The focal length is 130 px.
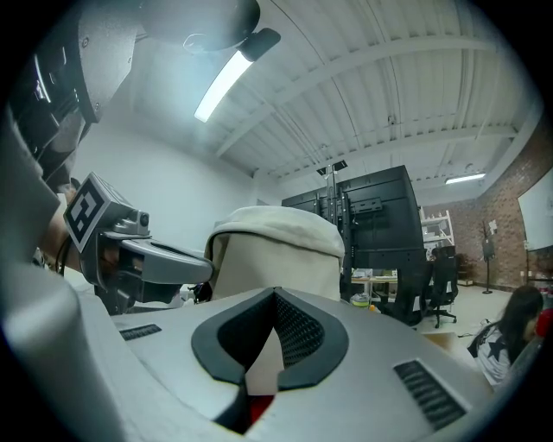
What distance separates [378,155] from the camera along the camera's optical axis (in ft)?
6.135

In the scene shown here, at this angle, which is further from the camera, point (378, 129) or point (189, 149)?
point (189, 149)

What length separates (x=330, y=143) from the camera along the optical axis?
2057 millimetres

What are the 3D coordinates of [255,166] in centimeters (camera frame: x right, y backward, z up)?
(-50.9, -288.3, 126.8)

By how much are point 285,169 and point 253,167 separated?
0.755 m

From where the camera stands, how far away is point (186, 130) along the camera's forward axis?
183.0cm

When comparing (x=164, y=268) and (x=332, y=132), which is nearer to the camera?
(x=164, y=268)

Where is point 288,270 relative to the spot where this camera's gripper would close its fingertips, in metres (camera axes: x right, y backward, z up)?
(0.025, -0.106, -0.032)

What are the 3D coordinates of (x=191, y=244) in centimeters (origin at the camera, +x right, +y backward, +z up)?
(-137.6, -186.0, -38.7)

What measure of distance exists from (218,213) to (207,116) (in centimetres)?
155.8

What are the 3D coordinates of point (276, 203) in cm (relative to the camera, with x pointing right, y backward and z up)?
(-0.8, -321.2, 43.0)

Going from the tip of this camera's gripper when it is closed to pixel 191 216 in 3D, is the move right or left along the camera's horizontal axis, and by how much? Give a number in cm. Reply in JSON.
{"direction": "left", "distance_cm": 139.3}

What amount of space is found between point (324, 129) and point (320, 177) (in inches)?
54.07

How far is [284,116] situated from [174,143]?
1.893 meters

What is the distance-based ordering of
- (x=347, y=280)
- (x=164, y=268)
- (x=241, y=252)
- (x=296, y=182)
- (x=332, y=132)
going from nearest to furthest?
1. (x=164, y=268)
2. (x=241, y=252)
3. (x=347, y=280)
4. (x=332, y=132)
5. (x=296, y=182)

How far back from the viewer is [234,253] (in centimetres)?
19.6

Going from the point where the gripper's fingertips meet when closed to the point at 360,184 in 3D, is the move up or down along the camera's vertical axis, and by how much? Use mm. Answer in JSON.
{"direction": "up", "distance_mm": 340}

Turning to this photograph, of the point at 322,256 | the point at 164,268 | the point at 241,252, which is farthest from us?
the point at 322,256

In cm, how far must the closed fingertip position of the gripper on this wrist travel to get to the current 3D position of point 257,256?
9.6

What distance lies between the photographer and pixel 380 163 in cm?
223.8

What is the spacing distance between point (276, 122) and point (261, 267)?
2.292 m

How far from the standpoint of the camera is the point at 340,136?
6.149 ft

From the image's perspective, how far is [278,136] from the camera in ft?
6.807

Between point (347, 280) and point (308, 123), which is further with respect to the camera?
point (308, 123)

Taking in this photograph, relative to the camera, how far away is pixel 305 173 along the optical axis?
2780 mm

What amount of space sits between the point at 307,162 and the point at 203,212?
89.94 inches

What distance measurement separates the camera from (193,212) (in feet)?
6.375
